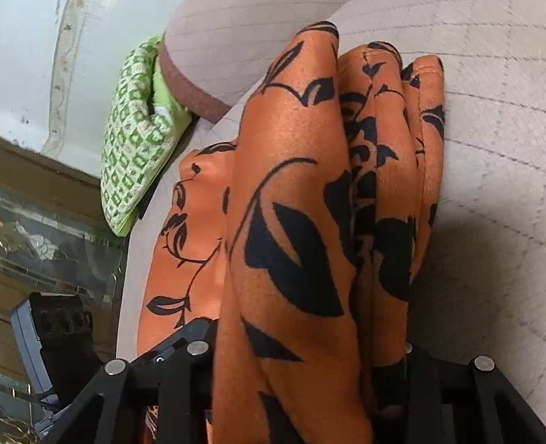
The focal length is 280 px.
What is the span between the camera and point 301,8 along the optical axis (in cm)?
32.6

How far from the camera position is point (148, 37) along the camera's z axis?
2.124ft

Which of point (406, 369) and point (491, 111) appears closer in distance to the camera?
point (406, 369)

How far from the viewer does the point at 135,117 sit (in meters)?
0.529

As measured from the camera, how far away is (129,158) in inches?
23.17

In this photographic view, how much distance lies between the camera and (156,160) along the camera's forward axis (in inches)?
22.59

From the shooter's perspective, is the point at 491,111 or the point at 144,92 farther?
the point at 144,92

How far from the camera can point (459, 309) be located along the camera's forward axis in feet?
0.329

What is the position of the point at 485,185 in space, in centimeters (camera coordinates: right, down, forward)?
(10.0, -1.7, 10.5)

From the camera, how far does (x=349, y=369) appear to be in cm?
6.1

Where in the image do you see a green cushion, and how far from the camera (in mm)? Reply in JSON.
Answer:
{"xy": [139, 139], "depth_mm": 537}

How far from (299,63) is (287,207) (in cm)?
5.2

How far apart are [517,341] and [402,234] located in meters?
0.073

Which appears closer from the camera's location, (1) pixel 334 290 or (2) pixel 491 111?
(1) pixel 334 290

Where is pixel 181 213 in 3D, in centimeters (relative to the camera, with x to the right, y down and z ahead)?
(-6.9, -0.6, 20.5)

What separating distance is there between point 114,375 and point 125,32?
918mm

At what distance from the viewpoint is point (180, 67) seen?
0.459m
